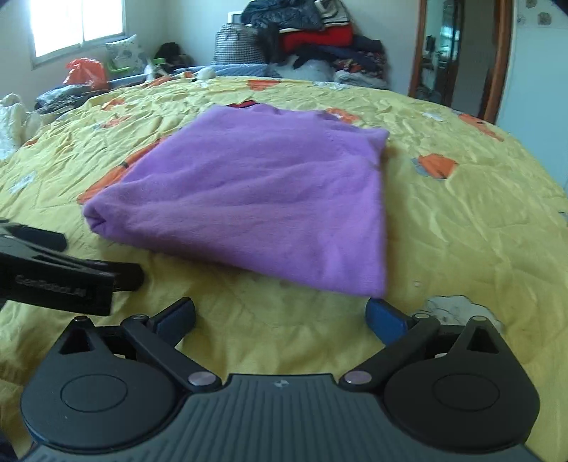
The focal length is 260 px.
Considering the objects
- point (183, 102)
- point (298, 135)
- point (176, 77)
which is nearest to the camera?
point (298, 135)

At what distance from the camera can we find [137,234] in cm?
17.2

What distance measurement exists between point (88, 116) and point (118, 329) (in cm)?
65.0

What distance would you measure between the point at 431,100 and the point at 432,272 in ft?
13.935

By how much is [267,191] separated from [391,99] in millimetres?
541

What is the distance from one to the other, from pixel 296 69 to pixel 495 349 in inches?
84.31

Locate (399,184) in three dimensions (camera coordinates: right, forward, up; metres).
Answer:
(0.121, 0.246, 0.056)

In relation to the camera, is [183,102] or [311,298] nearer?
[311,298]

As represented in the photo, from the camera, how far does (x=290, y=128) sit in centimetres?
27.1

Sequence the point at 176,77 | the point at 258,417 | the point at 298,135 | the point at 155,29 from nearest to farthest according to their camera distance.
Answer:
the point at 258,417 < the point at 298,135 < the point at 176,77 < the point at 155,29

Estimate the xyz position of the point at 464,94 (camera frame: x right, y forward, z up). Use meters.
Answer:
(2.679, 2.742, 2.111)

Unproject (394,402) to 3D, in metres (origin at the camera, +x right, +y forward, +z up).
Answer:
(0.025, 0.046, -0.035)

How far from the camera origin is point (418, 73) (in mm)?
1826

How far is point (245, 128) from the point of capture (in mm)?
277

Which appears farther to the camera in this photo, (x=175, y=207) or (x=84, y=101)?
(x=84, y=101)

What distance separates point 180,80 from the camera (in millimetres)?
753

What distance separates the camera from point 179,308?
0.113 meters

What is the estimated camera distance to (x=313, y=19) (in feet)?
4.584

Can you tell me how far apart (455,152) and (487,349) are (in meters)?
0.374

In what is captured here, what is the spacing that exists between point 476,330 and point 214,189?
0.658 ft

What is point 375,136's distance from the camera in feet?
0.886

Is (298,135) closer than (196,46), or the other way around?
(298,135)

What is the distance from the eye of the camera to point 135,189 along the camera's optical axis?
0.206 meters
